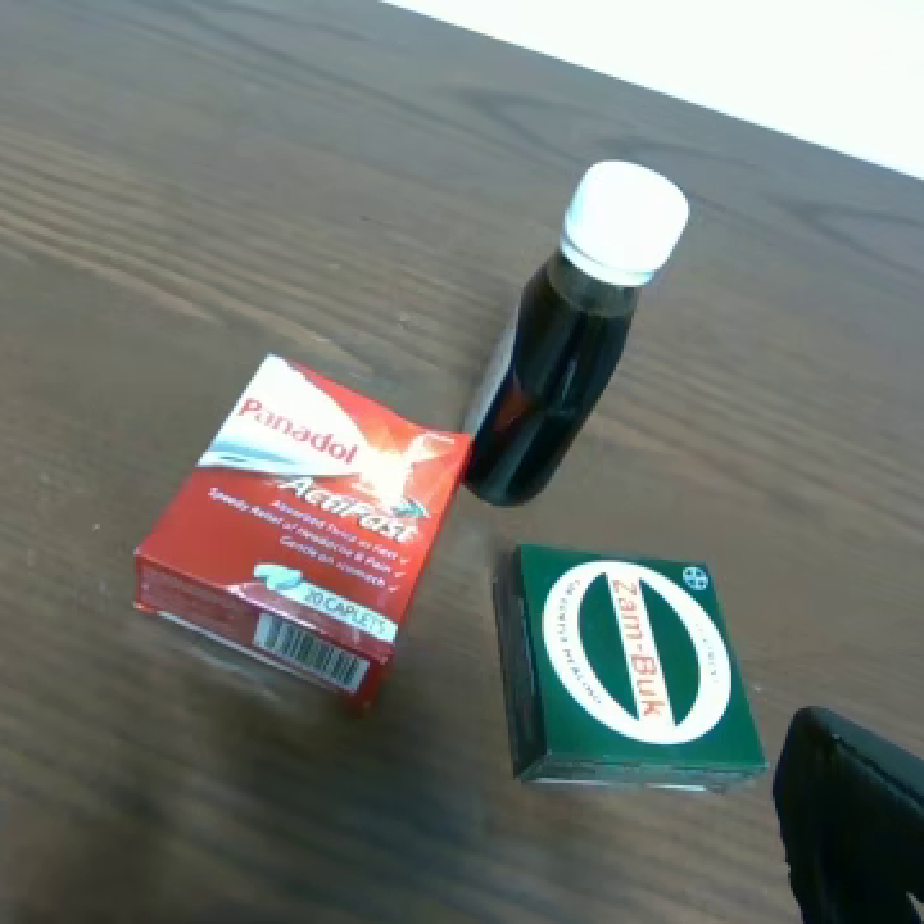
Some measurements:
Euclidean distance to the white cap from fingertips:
0.175 meters
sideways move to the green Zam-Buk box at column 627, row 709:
Right: 0.071 meters
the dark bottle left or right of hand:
Right
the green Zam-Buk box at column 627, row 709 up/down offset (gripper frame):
Down: 0.083 meters
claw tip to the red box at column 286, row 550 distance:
0.130 meters
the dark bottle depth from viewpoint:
0.239 meters
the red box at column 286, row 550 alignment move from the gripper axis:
Left: 0.020 meters, down: 0.047 meters
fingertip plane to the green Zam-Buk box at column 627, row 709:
0.098 meters
